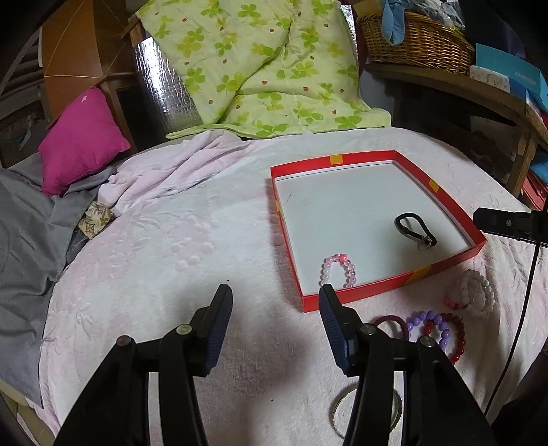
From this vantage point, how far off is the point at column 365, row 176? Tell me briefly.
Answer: I'd say 34.2 centimeters.
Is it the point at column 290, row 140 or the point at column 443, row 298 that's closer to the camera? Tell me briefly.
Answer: It's the point at column 443, row 298.
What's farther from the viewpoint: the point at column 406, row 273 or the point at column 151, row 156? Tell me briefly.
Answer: That would be the point at column 151, row 156.
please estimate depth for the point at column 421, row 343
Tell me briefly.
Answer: Roughly 6.2 centimeters.
